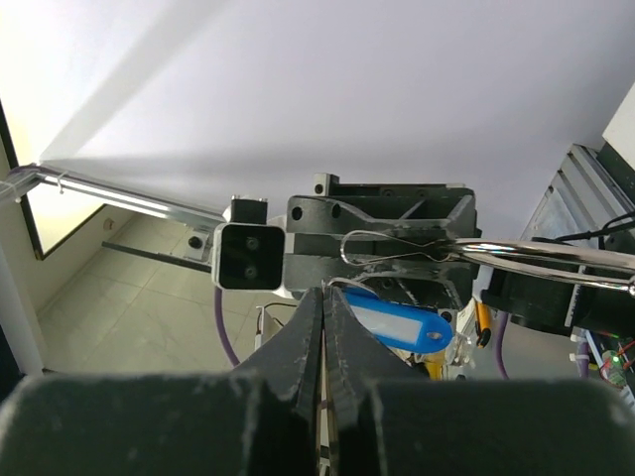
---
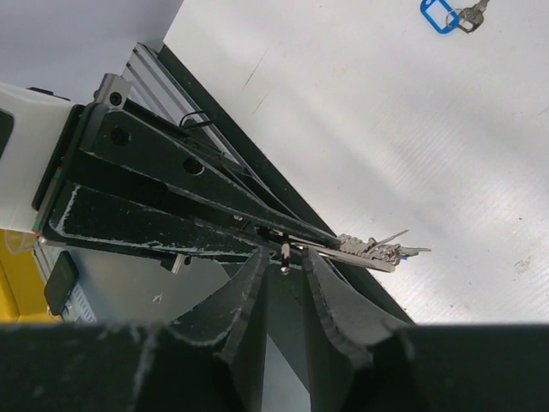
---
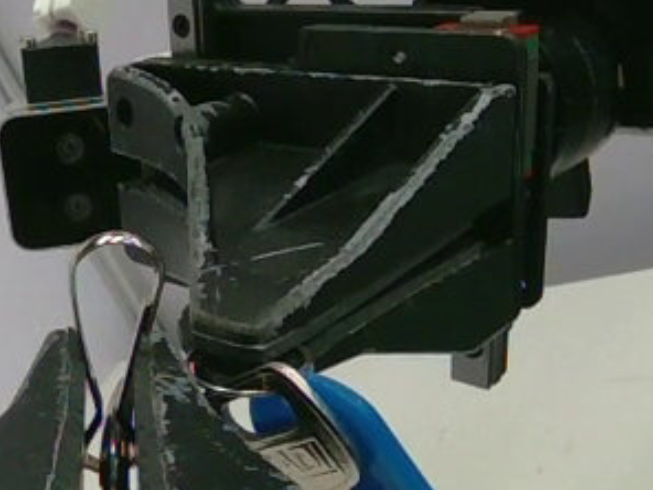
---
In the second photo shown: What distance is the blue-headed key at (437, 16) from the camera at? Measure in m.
roughly 0.37 metres
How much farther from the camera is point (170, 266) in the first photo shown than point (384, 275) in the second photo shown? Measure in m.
3.03 metres
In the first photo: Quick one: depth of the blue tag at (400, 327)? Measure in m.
roughly 0.19 metres
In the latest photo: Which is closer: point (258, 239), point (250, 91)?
point (258, 239)
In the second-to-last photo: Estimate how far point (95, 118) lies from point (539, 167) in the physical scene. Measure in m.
roughly 0.35 metres
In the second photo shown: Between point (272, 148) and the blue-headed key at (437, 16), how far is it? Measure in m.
roughly 0.24 metres
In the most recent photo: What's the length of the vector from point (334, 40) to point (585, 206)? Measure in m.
roughly 0.14 metres
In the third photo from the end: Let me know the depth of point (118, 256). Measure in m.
roughly 3.45 metres
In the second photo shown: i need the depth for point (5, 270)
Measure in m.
roughly 2.02 metres
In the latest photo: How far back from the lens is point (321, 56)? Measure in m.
roughly 0.22 metres
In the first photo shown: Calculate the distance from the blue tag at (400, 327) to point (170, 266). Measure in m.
roughly 3.46 metres
